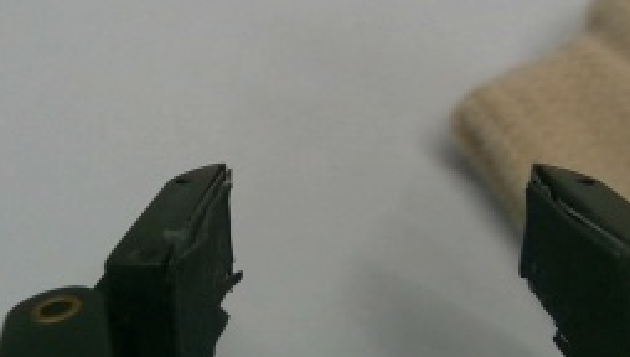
depth of the point at (626, 298) - 0.07 meters
depth of the point at (184, 321) - 0.07 meters
depth of the point at (474, 45) - 0.18 meters
depth of the point at (460, 224) - 0.15 meters
depth of the point at (621, 241) - 0.07 meters
depth of the point at (509, 172) - 0.14 meters
